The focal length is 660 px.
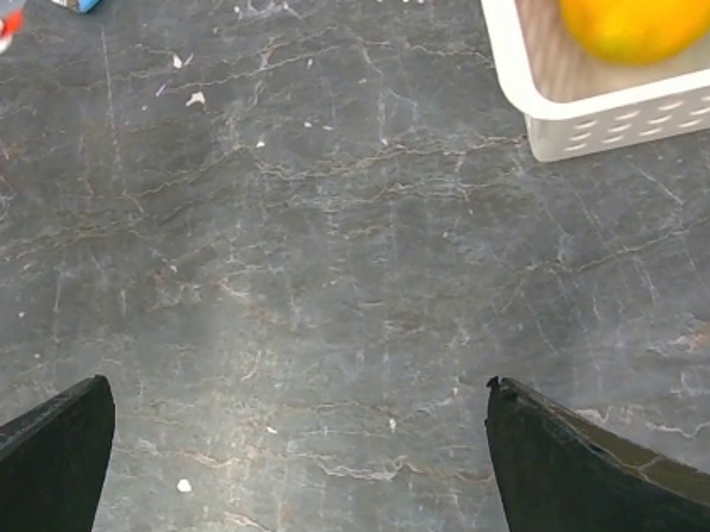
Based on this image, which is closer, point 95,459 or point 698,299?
point 95,459

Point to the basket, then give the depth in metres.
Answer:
(661, 88), 0.225 metres

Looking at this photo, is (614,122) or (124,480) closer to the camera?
(614,122)

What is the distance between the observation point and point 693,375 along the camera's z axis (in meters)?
0.286

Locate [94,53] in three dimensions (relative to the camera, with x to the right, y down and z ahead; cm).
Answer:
(-14.8, -12.0, 37.2)

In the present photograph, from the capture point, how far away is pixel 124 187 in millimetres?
355

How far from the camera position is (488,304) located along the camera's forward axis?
0.307 metres

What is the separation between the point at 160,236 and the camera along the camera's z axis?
34.6 cm

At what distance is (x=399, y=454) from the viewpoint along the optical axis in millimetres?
304

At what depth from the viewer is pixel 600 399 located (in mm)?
291

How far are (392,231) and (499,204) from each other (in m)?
0.050

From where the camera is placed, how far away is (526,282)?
0.305 meters

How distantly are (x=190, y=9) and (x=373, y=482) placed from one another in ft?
0.872

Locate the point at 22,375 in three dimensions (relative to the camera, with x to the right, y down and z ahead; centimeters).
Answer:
(-18.5, 6.1, 35.1)

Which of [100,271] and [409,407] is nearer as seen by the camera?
[409,407]

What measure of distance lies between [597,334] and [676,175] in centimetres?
7.7

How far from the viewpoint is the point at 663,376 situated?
0.288 meters

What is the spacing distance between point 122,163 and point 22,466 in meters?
0.284
